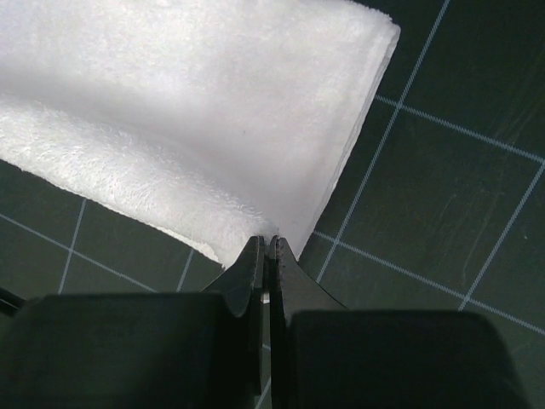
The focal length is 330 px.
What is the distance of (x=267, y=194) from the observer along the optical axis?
24.6 cm

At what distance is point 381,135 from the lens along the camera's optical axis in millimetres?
239

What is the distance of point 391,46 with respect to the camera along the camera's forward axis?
0.211 meters

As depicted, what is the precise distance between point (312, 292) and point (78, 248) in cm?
28.8

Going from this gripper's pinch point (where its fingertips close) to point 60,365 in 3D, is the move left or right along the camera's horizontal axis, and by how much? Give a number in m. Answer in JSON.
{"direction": "left", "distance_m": 0.017}

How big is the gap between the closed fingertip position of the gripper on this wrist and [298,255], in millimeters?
115

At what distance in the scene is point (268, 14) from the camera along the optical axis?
0.718 ft

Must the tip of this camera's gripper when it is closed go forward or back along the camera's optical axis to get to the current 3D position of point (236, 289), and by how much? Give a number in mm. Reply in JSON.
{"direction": "back", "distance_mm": 64}

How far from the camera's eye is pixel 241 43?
0.743ft

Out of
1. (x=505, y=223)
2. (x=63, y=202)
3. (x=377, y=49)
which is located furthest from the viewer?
(x=63, y=202)

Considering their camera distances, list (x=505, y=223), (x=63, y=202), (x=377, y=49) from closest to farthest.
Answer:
(x=377, y=49) < (x=505, y=223) < (x=63, y=202)

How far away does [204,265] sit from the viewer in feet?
0.923

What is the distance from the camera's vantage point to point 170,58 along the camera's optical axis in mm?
237

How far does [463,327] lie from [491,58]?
250 mm

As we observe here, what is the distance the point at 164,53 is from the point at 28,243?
22.5cm

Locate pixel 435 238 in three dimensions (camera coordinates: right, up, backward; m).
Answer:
(0.118, -0.025, -0.242)

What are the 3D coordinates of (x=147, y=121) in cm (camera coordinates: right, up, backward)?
(-9.4, 6.2, -24.8)

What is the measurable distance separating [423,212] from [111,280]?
0.271 m

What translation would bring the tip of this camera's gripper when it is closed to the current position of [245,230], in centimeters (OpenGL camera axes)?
(-1.0, 0.6, 0.0)

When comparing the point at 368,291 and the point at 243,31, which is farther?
the point at 368,291

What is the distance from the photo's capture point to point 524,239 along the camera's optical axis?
23.1cm

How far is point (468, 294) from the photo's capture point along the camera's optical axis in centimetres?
24.4

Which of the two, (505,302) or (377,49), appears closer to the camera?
(377,49)

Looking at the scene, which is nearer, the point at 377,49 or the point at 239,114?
the point at 377,49

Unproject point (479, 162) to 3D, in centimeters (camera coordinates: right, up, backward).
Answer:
(14.3, 2.9, -23.0)

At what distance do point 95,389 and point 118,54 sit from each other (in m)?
0.267

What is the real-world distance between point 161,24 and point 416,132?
0.196 metres
